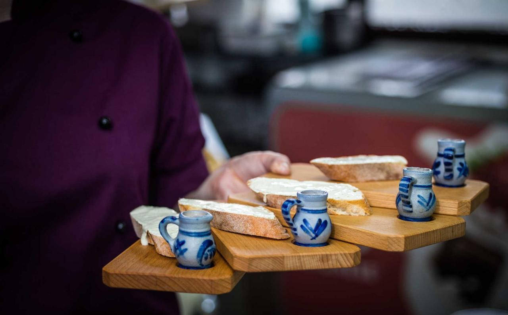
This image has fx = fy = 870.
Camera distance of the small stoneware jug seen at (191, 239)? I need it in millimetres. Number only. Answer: 761
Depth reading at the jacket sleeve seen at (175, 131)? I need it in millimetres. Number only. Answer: 1044
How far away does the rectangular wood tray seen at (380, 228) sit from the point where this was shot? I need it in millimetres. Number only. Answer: 805
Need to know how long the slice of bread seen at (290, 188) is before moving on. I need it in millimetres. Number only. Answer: 123
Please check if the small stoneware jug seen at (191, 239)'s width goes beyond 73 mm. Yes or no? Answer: No.
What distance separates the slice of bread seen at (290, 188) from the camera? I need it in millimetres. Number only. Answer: 887
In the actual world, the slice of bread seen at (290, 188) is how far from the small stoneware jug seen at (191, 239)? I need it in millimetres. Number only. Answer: 161
